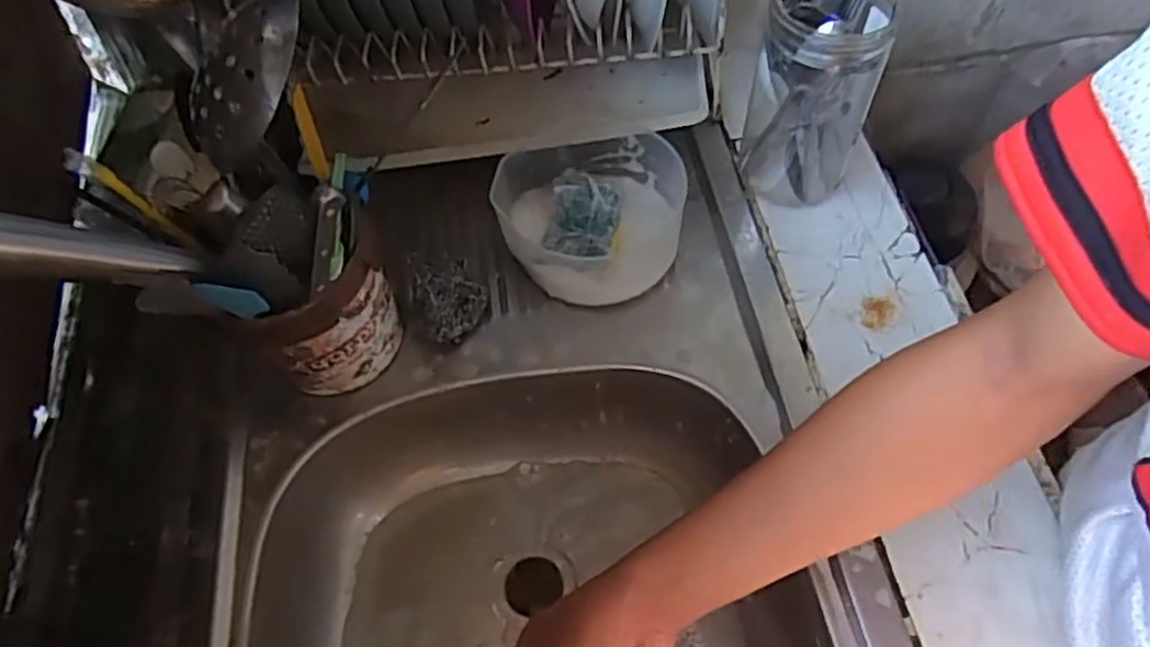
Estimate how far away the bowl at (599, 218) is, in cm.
59.8
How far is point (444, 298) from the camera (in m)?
0.57
